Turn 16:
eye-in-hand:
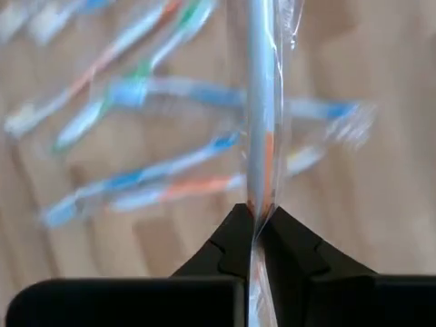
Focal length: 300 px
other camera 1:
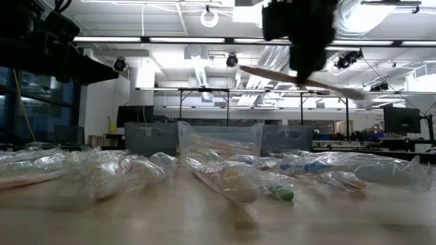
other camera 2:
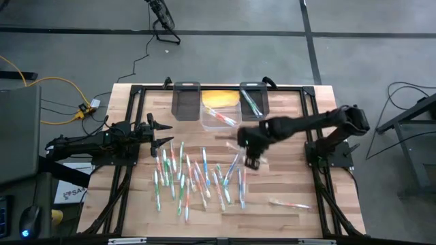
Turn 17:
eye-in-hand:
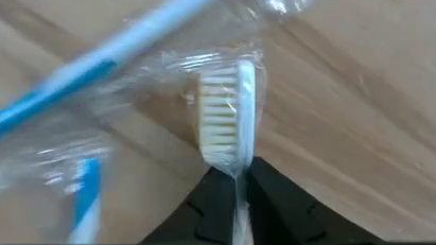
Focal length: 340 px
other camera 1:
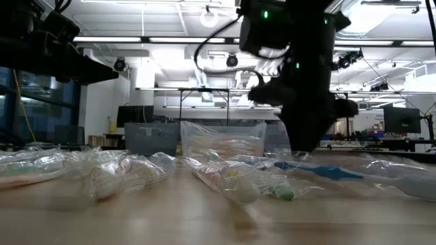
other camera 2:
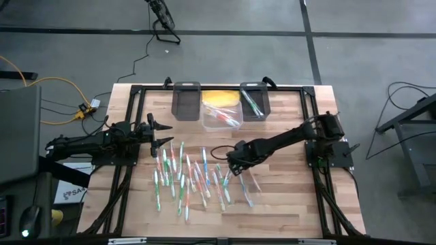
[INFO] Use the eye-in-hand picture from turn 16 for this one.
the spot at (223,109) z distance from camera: 228 mm
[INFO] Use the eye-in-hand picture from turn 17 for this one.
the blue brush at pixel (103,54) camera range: 108 mm
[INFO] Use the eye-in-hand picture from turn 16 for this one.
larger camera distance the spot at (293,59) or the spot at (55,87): the spot at (55,87)
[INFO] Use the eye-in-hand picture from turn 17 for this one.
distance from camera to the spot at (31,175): 118 mm
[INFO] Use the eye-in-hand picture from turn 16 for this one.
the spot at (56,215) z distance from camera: 278 mm
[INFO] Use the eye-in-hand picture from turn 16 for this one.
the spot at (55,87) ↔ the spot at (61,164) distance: 68 mm
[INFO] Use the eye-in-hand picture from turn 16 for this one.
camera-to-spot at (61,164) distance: 270 mm
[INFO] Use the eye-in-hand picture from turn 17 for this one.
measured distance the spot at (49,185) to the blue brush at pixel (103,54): 50 mm
